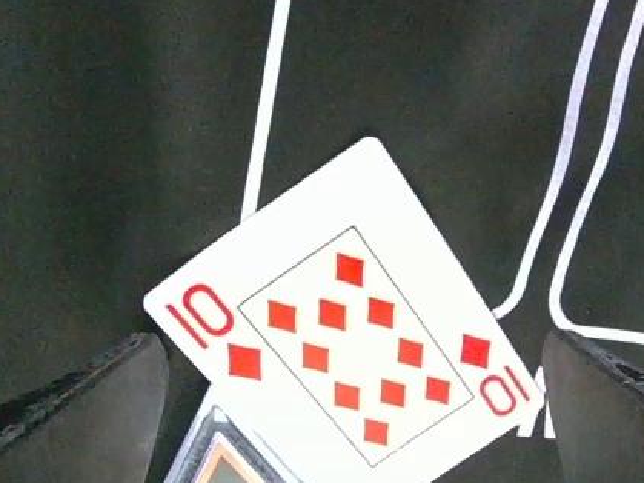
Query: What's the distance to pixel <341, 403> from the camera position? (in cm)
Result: 16.5 cm
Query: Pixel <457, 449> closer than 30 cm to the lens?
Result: yes
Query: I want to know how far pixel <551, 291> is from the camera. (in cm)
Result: 16.4 cm
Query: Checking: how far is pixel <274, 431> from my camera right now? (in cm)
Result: 16.5 cm
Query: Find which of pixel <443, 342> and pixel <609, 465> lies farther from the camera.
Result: pixel <443, 342>
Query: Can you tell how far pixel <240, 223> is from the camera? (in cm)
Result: 14.9 cm
